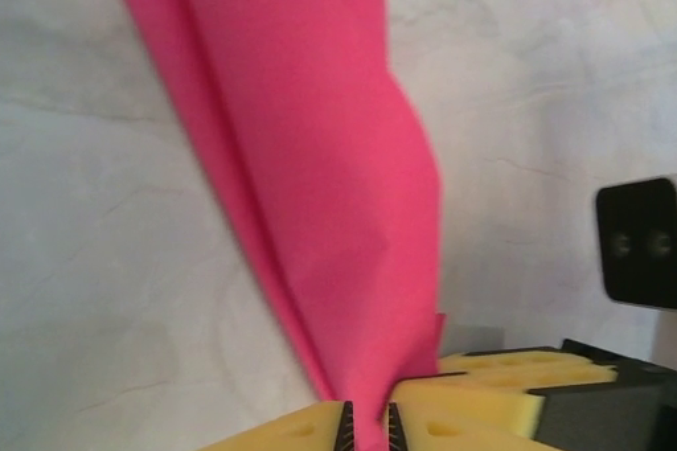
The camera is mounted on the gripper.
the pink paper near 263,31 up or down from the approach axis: up
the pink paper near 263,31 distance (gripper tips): 88mm
